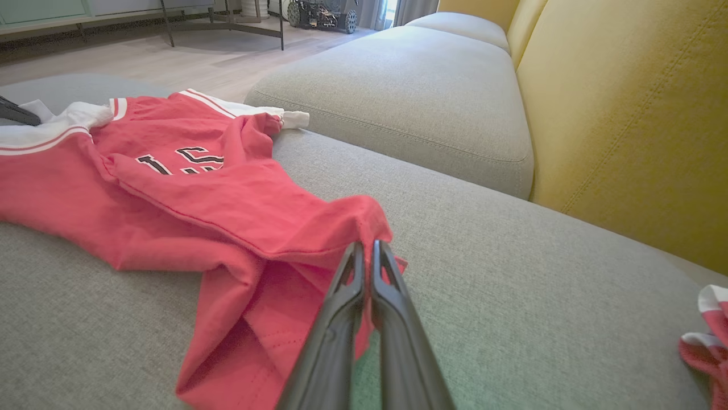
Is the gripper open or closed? The gripper is closed.
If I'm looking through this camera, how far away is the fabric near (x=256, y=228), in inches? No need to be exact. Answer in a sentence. It's about 5 in away.
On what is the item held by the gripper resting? On a grey sofa seat.
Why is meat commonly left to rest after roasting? Resting allows the meat to retain more of its juices when it is carved.
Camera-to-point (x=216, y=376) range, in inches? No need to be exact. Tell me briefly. 5 in.
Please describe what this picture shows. A gripper is pinching a red garment with white trim and dark lettering, which is spread over the grey seat of a sofa with a yellow backrest.
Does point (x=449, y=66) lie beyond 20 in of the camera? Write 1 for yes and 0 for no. 1
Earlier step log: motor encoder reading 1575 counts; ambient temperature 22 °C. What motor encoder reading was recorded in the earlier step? The motor encoder reading was 1575 counts.
